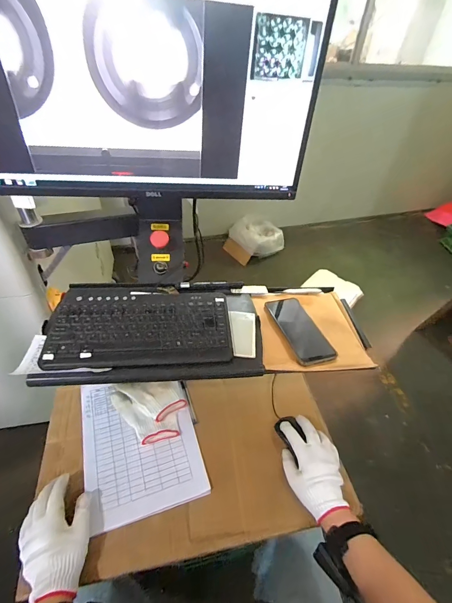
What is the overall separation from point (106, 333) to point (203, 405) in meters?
0.264

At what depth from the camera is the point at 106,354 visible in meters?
0.524

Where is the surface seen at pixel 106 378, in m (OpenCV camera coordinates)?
(-0.194, 0.124, 0.503)

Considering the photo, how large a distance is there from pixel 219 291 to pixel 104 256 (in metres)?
1.131

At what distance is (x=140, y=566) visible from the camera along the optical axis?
487 mm

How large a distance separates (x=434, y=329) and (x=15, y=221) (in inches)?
71.97

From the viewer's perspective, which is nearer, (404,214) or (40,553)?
(40,553)

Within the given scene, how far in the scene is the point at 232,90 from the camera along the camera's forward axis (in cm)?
48.9

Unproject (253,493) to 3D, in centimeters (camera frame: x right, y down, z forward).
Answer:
(5.0, 34.9, 56.4)

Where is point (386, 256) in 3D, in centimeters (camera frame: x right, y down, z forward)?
(115.3, -32.4, 222.4)

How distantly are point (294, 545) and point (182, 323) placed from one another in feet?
1.682

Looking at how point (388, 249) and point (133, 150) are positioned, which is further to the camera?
point (388, 249)

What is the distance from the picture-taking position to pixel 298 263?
88.42 inches

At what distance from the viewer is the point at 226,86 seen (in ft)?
1.590

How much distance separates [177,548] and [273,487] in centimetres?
19.1

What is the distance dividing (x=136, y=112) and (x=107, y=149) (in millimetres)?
81

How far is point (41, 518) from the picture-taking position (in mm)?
477

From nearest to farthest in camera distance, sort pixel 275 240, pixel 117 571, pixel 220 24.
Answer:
pixel 220 24
pixel 117 571
pixel 275 240

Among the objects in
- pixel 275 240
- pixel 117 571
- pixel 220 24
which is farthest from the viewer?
pixel 275 240

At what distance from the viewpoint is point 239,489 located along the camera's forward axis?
0.563 meters

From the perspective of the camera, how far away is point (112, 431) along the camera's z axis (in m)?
0.625

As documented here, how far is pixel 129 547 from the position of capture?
19.62 inches
